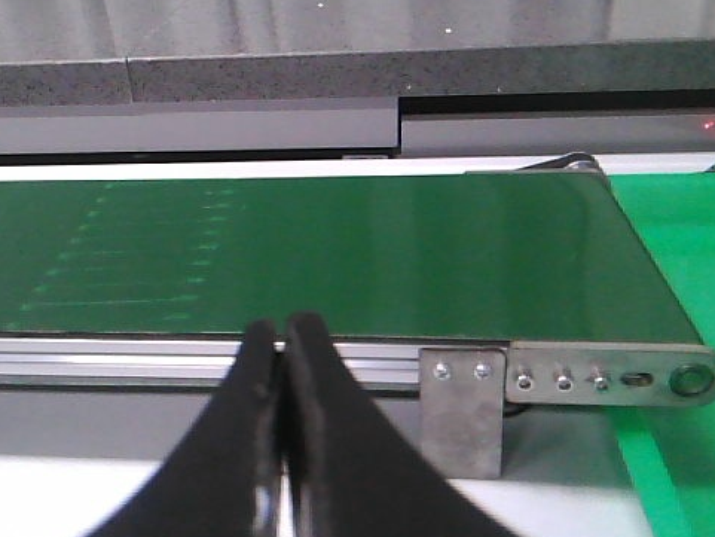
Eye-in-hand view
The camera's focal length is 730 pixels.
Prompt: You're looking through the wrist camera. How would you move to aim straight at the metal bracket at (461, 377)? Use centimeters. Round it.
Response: right: 7 / down: 10

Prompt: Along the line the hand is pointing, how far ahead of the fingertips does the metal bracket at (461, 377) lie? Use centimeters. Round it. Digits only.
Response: 14

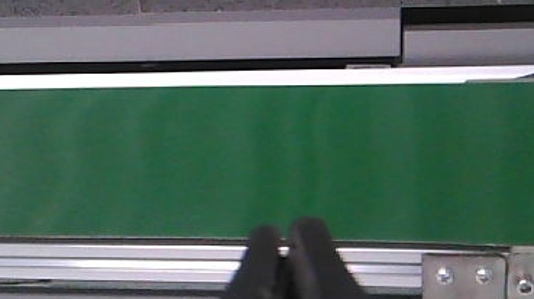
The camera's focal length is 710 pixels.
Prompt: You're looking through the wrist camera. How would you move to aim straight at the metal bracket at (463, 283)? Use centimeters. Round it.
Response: right: 7 / down: 10

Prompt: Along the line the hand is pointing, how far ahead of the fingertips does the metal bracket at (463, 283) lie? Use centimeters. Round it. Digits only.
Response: 14

